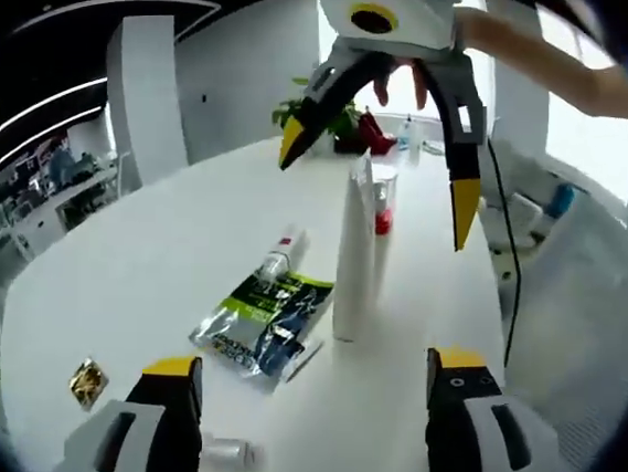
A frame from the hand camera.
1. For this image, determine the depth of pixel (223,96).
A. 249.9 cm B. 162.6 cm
A
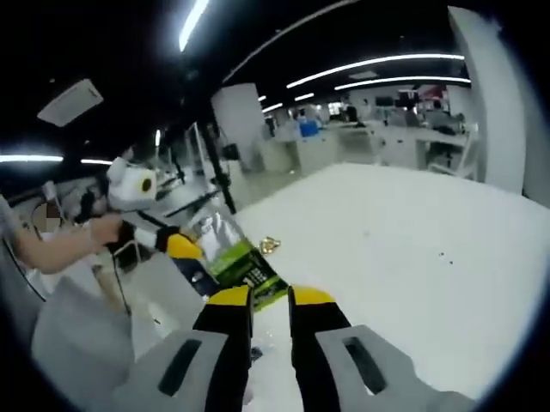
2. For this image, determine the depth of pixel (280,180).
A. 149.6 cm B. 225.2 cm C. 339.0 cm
C
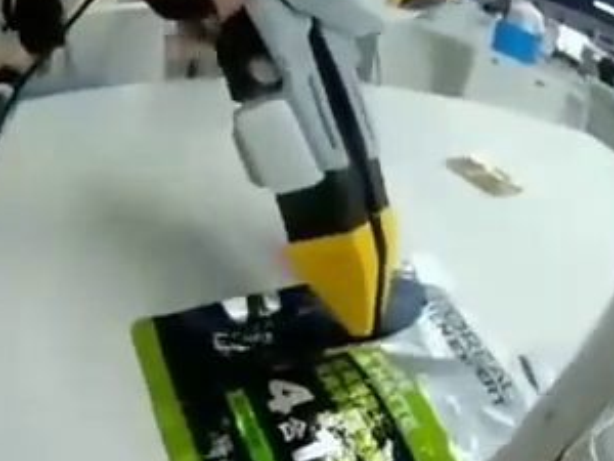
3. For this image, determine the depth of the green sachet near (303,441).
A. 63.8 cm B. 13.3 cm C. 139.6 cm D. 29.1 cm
B
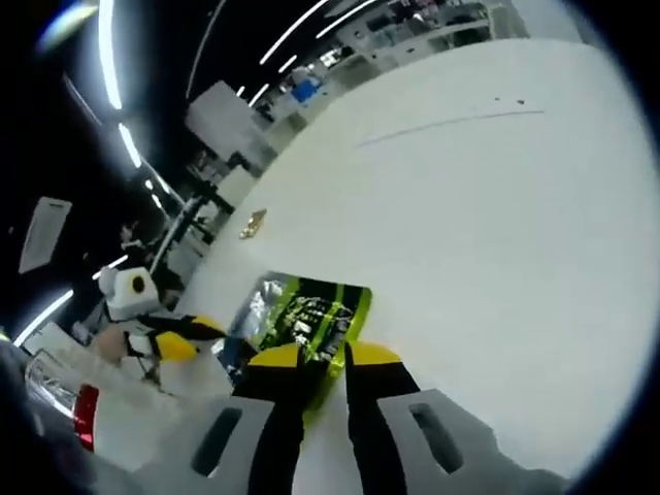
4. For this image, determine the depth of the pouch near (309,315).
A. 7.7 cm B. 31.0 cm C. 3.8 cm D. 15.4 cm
D
